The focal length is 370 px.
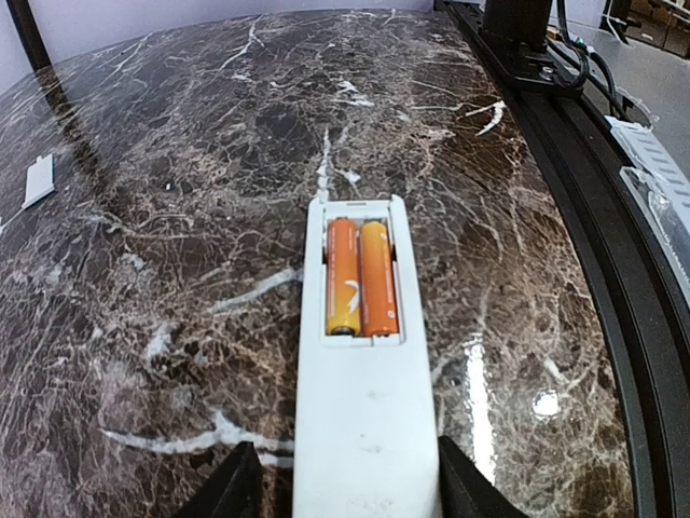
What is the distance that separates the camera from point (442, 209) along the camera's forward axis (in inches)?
6.24

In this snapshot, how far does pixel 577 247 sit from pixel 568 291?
0.027 meters

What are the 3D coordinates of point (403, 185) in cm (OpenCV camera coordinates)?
(3.2, -3.5, 16.9)

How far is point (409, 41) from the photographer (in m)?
0.301

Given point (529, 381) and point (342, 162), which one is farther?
point (342, 162)

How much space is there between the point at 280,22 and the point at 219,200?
320mm

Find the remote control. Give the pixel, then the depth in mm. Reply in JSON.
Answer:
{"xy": [361, 431], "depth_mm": 83}

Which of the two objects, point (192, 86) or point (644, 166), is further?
point (192, 86)

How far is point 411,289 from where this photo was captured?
11.0 cm

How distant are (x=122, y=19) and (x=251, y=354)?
0.645 metres

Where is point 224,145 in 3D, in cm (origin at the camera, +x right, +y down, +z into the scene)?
(-6.4, -6.7, 20.0)

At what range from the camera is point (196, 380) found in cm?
11.5

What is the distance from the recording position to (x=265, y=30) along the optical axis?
351mm

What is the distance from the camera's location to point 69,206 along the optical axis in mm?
179

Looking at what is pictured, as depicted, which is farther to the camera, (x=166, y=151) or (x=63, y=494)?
(x=166, y=151)

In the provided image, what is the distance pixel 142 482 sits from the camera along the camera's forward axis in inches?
3.62

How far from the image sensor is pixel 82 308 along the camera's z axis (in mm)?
134
